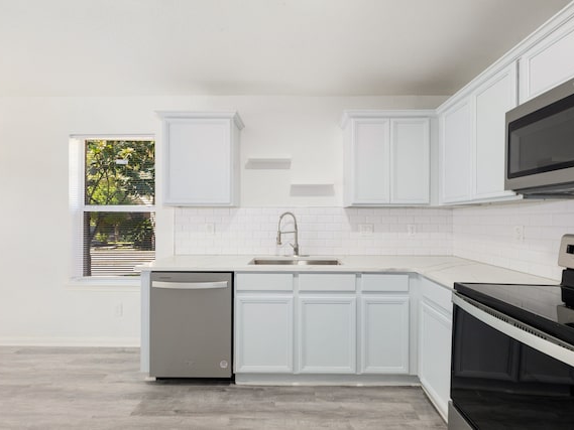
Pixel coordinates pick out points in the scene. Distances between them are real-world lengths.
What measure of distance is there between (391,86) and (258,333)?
244 centimetres

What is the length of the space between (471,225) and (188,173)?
2493 mm

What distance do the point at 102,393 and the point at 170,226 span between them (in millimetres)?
1512

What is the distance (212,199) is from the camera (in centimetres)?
303

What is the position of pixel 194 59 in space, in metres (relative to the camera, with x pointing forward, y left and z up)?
(2.70, 0.72, 1.20)

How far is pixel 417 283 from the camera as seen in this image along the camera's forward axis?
100 inches

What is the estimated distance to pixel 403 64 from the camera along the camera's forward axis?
8.94 feet

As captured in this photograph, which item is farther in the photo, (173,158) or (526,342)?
(173,158)

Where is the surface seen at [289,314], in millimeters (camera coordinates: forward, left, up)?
(2610, -17, -753)

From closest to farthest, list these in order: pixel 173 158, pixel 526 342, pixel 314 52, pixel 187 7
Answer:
pixel 526 342 < pixel 187 7 < pixel 314 52 < pixel 173 158

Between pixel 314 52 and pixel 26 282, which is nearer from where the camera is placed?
pixel 314 52

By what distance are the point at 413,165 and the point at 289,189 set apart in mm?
1162

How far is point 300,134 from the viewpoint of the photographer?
339cm

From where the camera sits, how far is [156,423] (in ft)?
7.10

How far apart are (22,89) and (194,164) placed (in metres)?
1.88

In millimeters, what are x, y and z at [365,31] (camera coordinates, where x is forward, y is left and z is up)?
(2256, -517, 1203)

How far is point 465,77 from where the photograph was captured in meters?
2.95

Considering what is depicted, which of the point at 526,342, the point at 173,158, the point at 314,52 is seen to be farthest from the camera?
the point at 173,158

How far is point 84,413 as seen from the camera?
2.29m

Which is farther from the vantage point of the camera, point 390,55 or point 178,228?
point 178,228

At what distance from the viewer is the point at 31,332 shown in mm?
3498

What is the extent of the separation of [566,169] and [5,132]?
14.8ft

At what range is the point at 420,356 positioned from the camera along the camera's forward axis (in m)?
2.50
